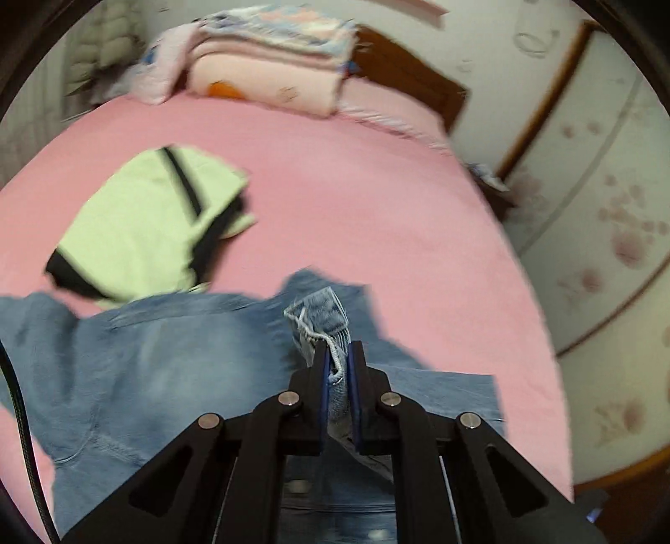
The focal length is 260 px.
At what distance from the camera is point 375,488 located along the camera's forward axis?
0.751ft

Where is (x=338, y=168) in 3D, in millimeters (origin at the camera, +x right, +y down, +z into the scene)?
(15, -310, 649)

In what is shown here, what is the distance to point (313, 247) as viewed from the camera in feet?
1.421

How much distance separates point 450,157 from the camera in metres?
1.167

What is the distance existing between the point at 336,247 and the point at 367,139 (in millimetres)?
677

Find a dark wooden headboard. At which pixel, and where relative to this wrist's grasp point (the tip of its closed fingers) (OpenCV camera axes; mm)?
(415, 80), offset (479, -1226, 975)

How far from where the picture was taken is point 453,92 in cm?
112.8

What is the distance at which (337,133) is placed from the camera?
838mm

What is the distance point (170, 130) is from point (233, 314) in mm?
645

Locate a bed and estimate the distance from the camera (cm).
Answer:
[335,176], 61.4 cm

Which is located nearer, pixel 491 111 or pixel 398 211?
pixel 398 211

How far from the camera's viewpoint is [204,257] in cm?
30.2

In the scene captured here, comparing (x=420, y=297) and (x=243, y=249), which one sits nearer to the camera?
(x=243, y=249)

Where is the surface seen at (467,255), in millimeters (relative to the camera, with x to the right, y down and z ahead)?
(343, -72, 597)

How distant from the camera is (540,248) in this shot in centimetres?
119.4

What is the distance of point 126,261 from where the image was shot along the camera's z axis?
0.257 metres

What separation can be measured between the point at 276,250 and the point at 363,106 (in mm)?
1031

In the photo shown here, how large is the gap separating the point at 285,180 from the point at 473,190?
86.4cm

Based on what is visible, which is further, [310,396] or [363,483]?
[363,483]
